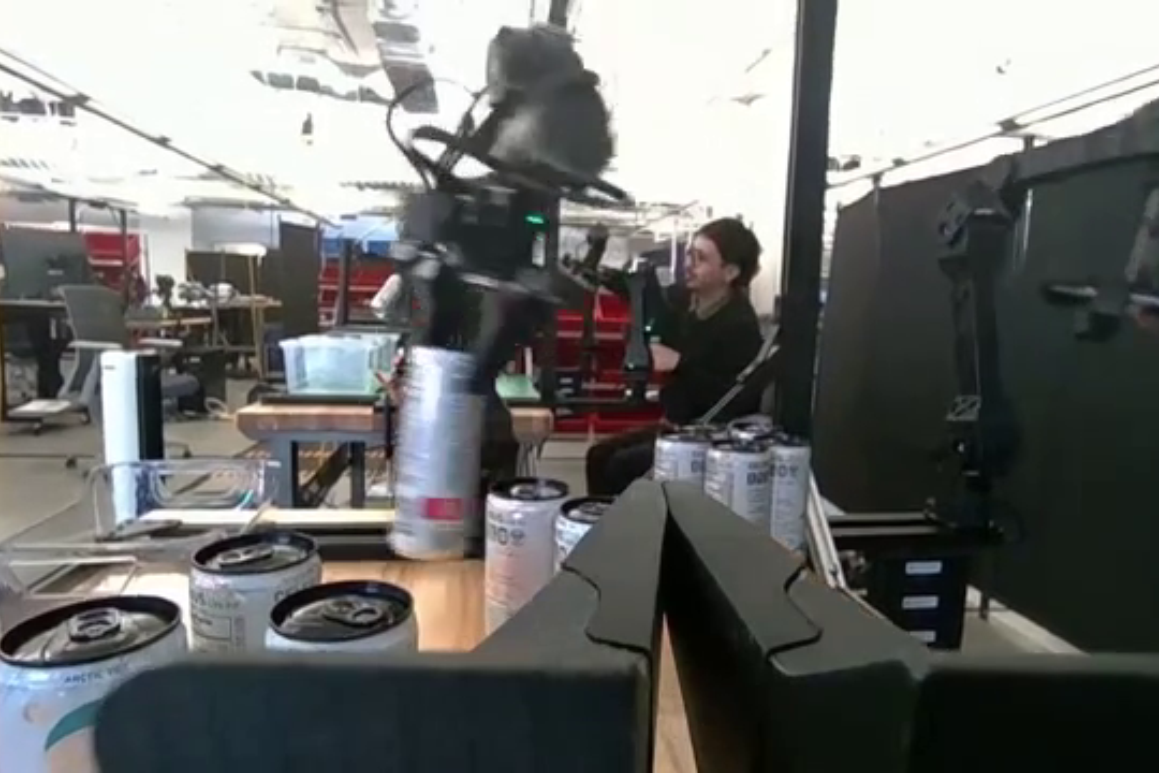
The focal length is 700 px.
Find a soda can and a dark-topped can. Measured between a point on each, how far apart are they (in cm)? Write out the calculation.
Soda can: at (260, 565), depth ≈ 32.2 cm
Dark-topped can: at (350, 615), depth ≈ 27.8 cm
Gap in the image plane ≈ 5.9 cm
Depth gap = 32.2 - 27.8 = 4.4 cm
Total distance = √(gap in the image plane² + depth gap²) = √(5.9² + 4.4²) = 7.4 cm
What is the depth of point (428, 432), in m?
0.52
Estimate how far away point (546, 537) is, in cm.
45.2
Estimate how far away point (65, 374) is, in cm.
448.9
